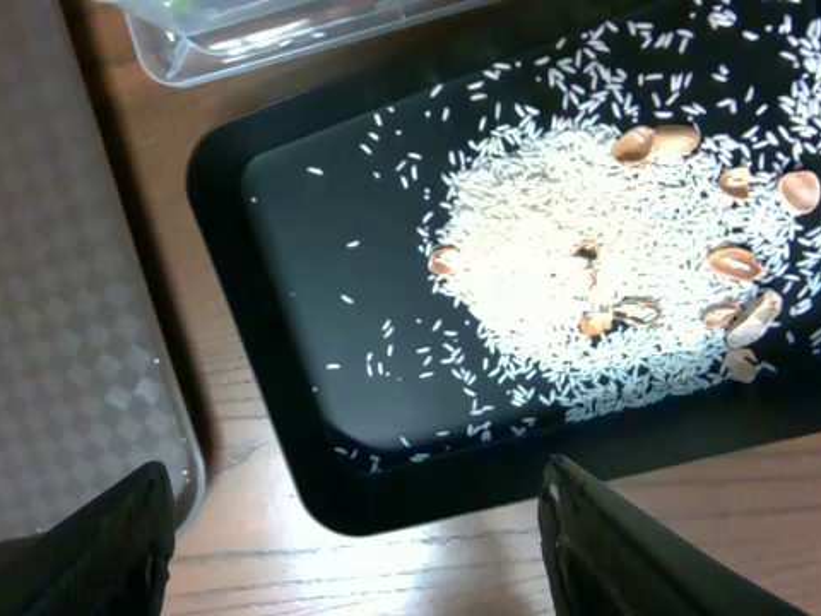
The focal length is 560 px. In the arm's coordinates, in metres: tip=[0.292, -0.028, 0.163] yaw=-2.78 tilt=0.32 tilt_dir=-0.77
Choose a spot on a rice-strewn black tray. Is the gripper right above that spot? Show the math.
Rice-strewn black tray: pixel (363, 425)
Spot straight below the gripper: (397, 328)
Error right in the image ≈ -0.016 m
Error up in the image ≈ -0.050 m
Image right, in the arm's axes = (cos(yaw), sin(yaw)) = (cos(-2.78), sin(-2.78)) = (-0.935, -0.354)
Image up, in the arm's axes = (-sin(yaw), cos(yaw)) = (0.354, -0.935)
Move = error right · image right + error up · image up = -0.016 · (-0.935, -0.354) + (-0.050) · (0.354, -0.935) = (-0.003, 0.052) m
New position = tip + move = (0.292, -0.028) + (-0.003, 0.052) = (0.289, 0.024) m
Length of the move = √((-0.003)² + 0.052²) = 0.052 m
Lined up (within 0.02 m)? 0.052 ≥ 0.02, so no
